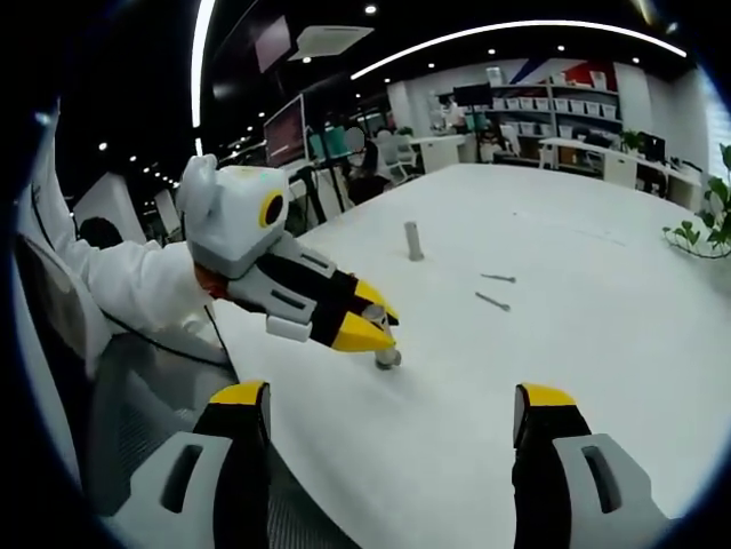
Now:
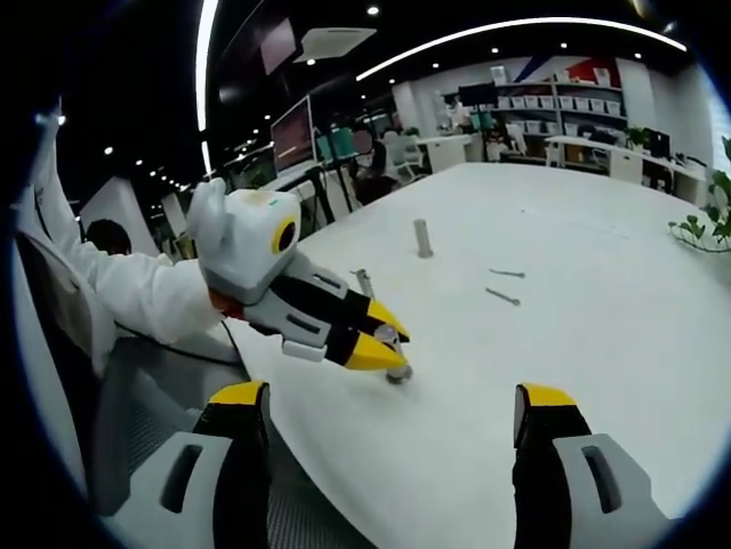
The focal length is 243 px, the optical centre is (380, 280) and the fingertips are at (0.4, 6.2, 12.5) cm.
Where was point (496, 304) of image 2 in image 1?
[486, 309]
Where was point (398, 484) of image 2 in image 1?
[390, 480]
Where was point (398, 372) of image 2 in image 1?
[387, 357]
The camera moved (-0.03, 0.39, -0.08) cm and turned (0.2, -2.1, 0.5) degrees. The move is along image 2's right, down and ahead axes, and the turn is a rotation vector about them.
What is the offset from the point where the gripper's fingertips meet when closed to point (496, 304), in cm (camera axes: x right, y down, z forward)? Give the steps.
In image 1: (486, 309)
Lens distortion: small
With the camera's turn undone = (486, 309) rotated by (-0.2, 2.1, -0.5) degrees = (497, 309)
Parallax in y = 309 − 304 = 5 px, too small to triangulate
Depth ≈ 26.9 cm
Right of the camera ≈ 14.0 cm
Down from the camera ≈ 3.0 cm
Offset = (right, down, depth) − fingertips = (14.0, 3.0, 26.9) − (0.4, 6.2, 12.5) = (13.6, -3.2, 14.4) cm
Between the fingers? no
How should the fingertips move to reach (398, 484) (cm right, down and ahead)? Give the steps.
In image 1: (390, 480)
Lens distortion: too large to triangulate
Depth ≈ 13.7 cm
Right of the camera ≈ 1.3 cm
Down from the camera ≈ 15.6 cm
Offset = (right, down, depth) − fingertips = (1.3, 15.6, 13.7) − (0.4, 6.2, 12.5) = (0.9, 9.4, 1.2) cm
Between the fingers? no
